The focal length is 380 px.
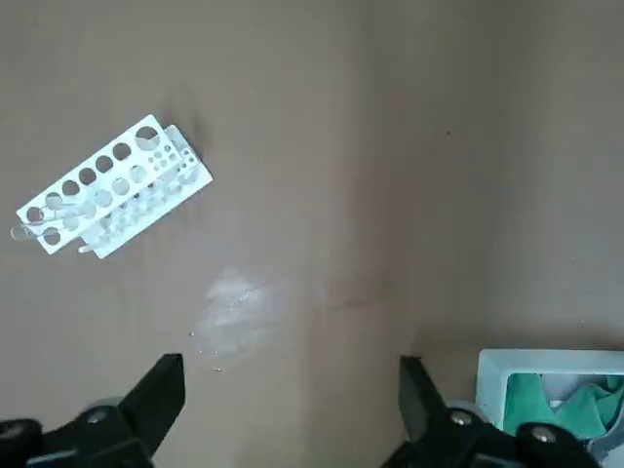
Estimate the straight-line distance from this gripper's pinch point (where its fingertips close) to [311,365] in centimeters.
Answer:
50.2

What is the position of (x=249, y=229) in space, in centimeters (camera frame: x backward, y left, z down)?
(-59.5, 10.1, -1.5)

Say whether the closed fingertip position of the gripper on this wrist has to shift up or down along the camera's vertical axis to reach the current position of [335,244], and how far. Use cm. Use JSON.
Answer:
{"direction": "up", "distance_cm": 4.3}

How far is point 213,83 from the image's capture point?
0.560m

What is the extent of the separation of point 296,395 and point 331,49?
1.820 feet

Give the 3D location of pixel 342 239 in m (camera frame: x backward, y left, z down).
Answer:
(-0.600, -0.046, 0.000)

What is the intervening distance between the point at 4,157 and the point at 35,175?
51mm

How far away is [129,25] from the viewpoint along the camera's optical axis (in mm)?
545

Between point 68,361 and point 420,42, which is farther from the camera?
point 68,361

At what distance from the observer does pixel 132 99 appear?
561mm

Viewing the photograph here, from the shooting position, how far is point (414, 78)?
22.22 inches

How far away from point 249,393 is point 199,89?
19.46 inches

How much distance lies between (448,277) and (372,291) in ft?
0.407

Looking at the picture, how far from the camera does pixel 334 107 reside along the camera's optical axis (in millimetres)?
569

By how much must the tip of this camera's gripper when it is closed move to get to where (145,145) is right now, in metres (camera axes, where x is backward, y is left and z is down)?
(-0.323, 0.205, -0.170)

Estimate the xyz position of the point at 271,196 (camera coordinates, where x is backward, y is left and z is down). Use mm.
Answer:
(-588, 65, -67)

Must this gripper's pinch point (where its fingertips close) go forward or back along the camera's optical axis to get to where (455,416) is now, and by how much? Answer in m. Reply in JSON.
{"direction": "back", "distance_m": 0.060}

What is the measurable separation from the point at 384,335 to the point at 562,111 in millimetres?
447

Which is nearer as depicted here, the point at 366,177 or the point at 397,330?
the point at 366,177

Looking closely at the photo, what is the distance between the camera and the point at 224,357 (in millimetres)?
627

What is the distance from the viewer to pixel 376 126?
0.574 m

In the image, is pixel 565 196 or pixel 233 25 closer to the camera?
pixel 233 25

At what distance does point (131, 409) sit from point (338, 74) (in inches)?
21.62

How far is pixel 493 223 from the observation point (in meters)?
0.601

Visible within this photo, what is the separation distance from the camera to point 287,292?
61.2 cm
